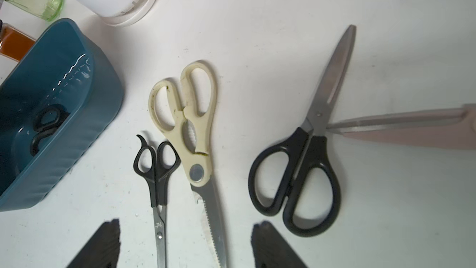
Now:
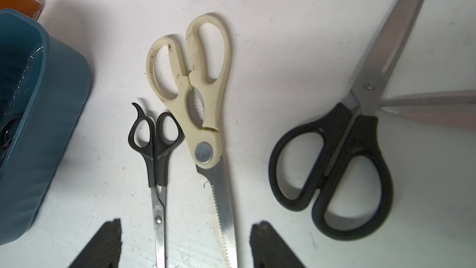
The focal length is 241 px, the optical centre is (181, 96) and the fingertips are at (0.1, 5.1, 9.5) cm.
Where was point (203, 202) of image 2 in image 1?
[197, 216]
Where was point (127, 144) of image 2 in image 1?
[132, 171]
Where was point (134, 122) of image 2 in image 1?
[138, 151]
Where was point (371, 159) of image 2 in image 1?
[323, 170]
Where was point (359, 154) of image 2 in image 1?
[315, 166]
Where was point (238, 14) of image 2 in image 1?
[221, 61]
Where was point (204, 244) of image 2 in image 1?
[198, 254]
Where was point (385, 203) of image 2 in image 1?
[336, 205]
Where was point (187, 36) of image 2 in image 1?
[182, 79]
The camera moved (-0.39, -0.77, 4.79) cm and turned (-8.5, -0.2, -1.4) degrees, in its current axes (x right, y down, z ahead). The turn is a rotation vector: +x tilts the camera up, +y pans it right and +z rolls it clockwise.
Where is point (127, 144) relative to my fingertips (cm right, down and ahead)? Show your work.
Same point in image 1: (132, 171)
Lens distortion: small, but non-square pixels can throw off triangulation
Estimated depth ≈ 23.4 cm
Right of the camera ≈ -5.2 cm
Down from the camera ≈ 4.4 cm
Offset = (right, down, depth) − fingertips = (-5.2, 4.4, 23.4) − (0.1, 5.1, 9.5) = (-5.3, -0.7, 13.9) cm
Between the fingers? no
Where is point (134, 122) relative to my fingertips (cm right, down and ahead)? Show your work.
Same point in image 1: (138, 151)
Lens distortion: small
With the camera's turn undone = (138, 151) rotated by (8.5, 0.2, 1.4) degrees = (139, 113)
Parallax in y = 113 − 122 = -9 px, too small to triangulate
Estimated depth ≈ 22.9 cm
Right of the camera ≈ -4.5 cm
Down from the camera ≈ 2.3 cm
Offset = (right, down, depth) − fingertips = (-4.5, 2.3, 22.9) − (0.1, 5.1, 9.5) = (-4.6, -2.8, 13.4) cm
Between the fingers? no
